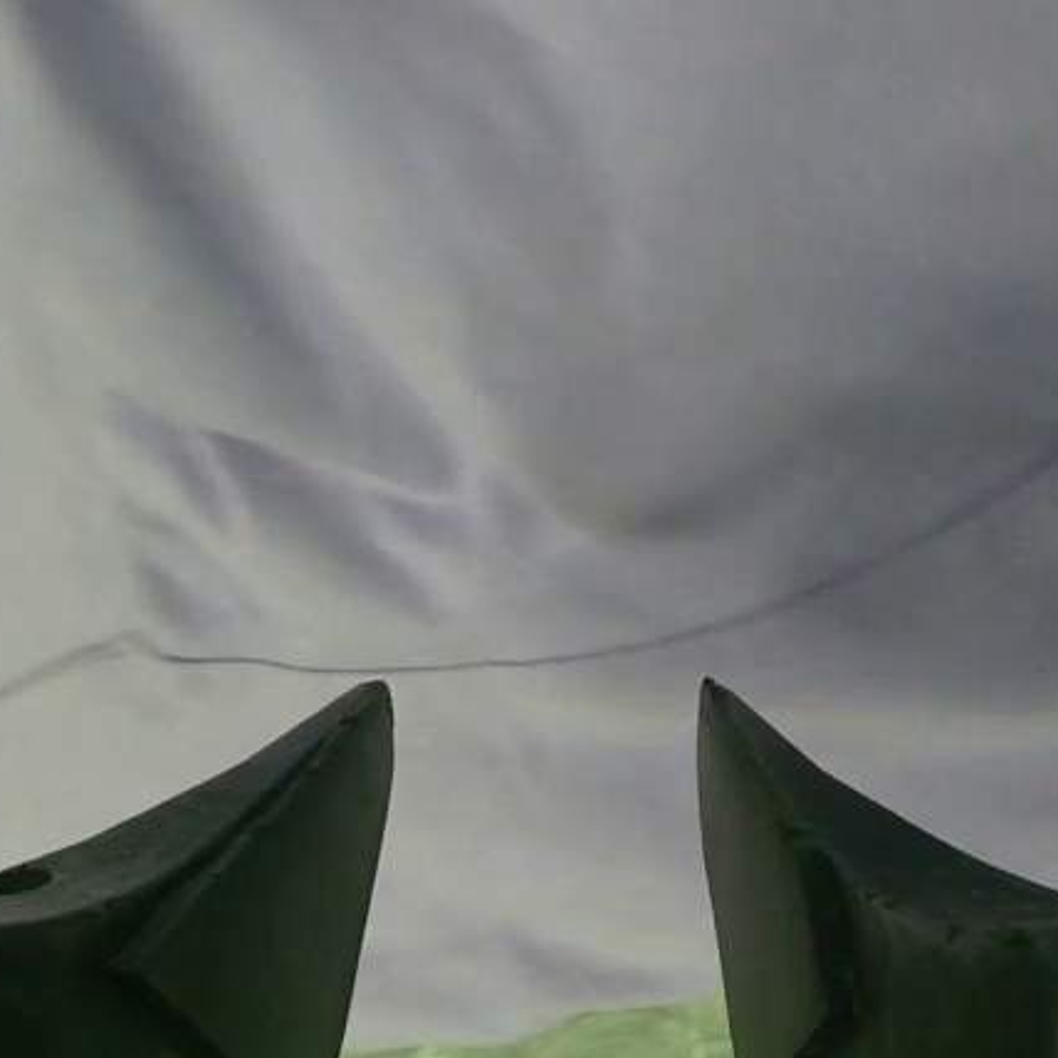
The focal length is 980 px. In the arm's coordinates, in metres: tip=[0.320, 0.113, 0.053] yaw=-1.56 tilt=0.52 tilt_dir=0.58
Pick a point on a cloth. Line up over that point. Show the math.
Cloth: at (542, 364)
Spot straight below the gripper: (616, 594)
Gap right in the picture: about -0.015 m
Gap up in the picture: about 0.043 m
Picture right, in the arm's axes = (cos(yaw), sin(yaw)) = (cos(-1.56), sin(-1.56)) = (0.011, -1.000)
Picture up, in the arm's axes = (-sin(yaw), cos(yaw)) = (1.000, 0.011)
Move = gap right * picture right + gap up * picture up = -0.015 * (0.011, -1.000) + 0.043 * (1.000, 0.011) = (0.043, 0.015) m
New position = tip + move = (0.320, 0.113) + (0.043, 0.015) = (0.363, 0.128) m
Distance to move = sqrt(0.043^2 + 0.015^2) = 0.046 m
Lined up before moving (within 0.02 m)? 0.046 >= 0.02, so no
